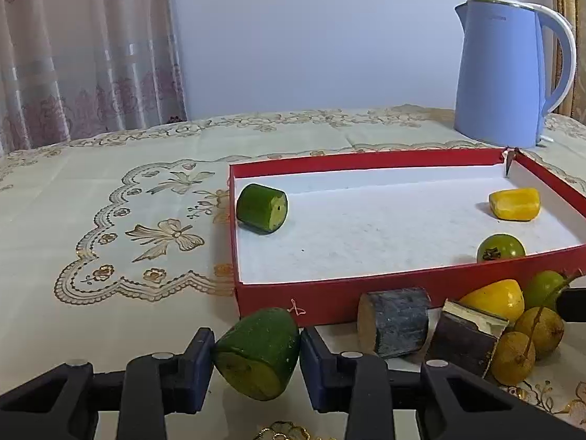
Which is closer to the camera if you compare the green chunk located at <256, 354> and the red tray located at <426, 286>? green chunk
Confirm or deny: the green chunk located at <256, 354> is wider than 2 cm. Yes
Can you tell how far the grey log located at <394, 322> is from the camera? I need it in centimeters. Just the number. 17.7
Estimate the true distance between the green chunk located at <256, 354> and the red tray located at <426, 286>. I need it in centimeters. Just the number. 12.4
